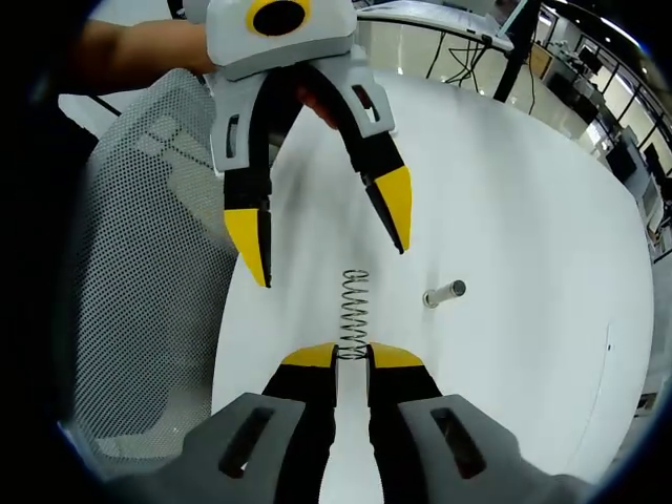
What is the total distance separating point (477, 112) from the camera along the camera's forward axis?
288mm

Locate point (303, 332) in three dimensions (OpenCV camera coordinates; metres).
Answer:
(-0.035, 0.073, 0.183)

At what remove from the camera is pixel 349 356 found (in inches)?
4.57

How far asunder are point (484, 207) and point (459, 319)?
0.439 ft

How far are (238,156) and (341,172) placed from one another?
15.3 centimetres

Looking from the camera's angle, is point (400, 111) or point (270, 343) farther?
point (400, 111)

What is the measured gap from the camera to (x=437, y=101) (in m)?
0.296

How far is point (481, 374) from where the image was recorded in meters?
0.158

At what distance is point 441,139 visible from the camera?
0.259 m

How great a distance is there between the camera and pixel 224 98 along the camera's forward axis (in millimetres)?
92

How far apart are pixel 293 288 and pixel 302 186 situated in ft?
0.370

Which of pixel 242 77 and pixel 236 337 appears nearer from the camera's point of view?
pixel 242 77

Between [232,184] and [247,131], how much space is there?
3.0 cm

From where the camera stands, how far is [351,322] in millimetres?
185

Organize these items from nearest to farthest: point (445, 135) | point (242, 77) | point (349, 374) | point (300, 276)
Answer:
1. point (242, 77)
2. point (349, 374)
3. point (300, 276)
4. point (445, 135)

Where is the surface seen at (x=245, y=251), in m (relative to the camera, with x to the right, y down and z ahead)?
(-0.055, 0.001, 0.116)

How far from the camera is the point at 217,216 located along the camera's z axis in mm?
227

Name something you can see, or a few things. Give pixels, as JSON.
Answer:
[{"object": "loose spring", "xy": [355, 305]}]
